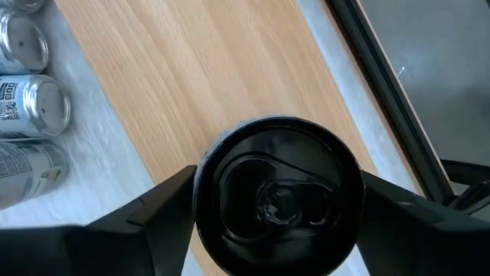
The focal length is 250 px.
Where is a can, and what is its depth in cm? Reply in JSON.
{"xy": [33, 159], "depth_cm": 21.8}
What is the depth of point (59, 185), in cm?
25.9
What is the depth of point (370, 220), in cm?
8.2
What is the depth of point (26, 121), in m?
0.208
